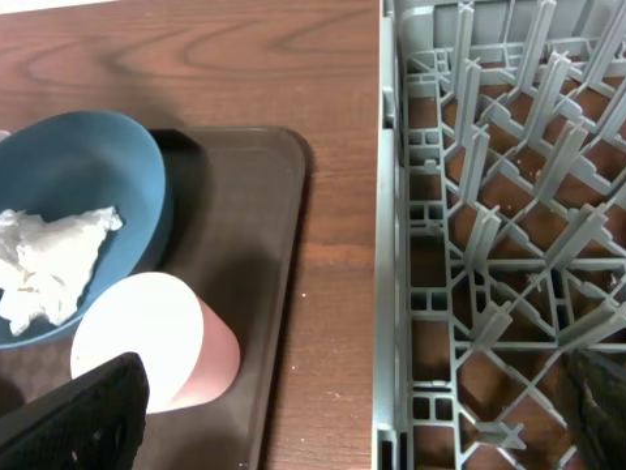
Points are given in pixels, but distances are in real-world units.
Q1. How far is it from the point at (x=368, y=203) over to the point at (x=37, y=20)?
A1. 49.9 centimetres

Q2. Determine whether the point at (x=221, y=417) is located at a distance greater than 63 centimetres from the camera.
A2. no

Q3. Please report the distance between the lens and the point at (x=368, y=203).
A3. 33.9 centimetres

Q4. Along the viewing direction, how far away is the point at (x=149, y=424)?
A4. 30.2 centimetres

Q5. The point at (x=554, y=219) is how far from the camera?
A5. 29.2 centimetres

